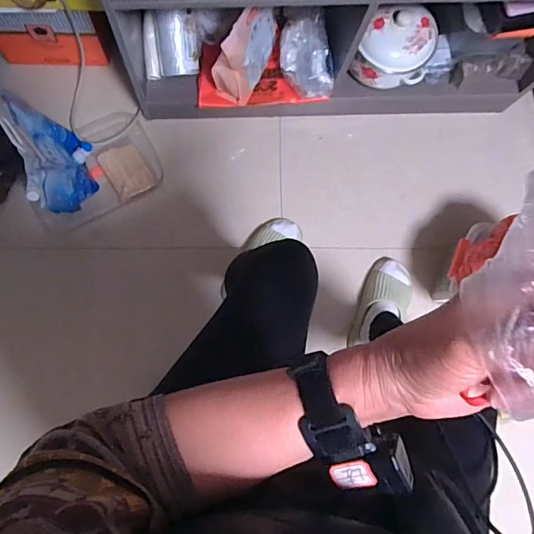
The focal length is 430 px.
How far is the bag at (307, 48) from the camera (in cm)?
99.3
